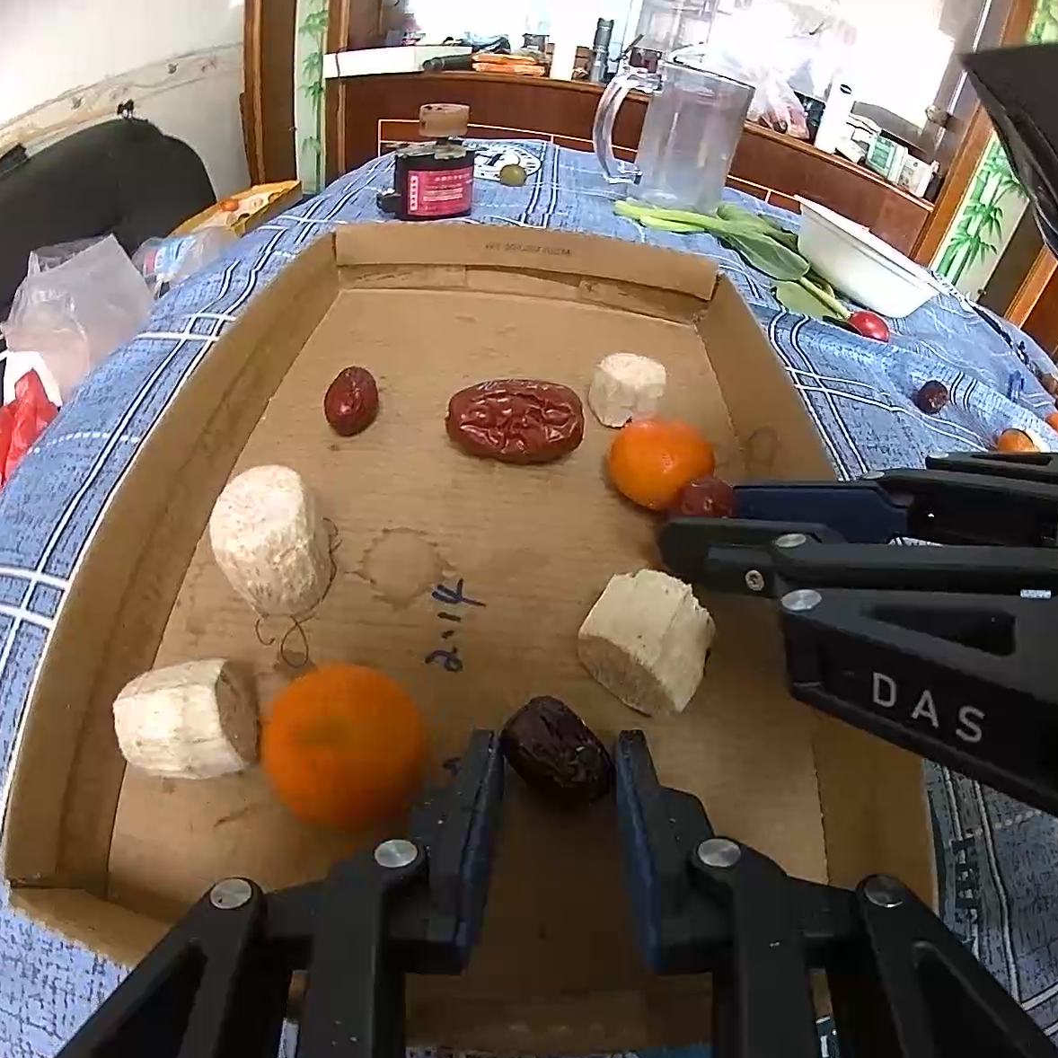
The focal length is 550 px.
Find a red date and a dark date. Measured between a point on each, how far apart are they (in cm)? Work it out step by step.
Red date: pixel (513, 420), depth ≈ 16.7 cm
Dark date: pixel (548, 745), depth ≈ 11.5 cm
Difference across the image ≈ 8.8 cm
Depth difference = 16.7 − 11.5 = 5.2 cm
Total distance = √(difference across the image² + depth difference²) = √(8.8² + 5.2²) = 10.2 cm
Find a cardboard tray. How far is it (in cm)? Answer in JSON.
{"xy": [144, 870], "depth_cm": 9.7}
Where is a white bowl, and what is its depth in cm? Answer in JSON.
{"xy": [852, 259], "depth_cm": 30.9}
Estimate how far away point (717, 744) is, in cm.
14.0
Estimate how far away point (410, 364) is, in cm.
20.9
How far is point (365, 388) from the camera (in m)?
0.175
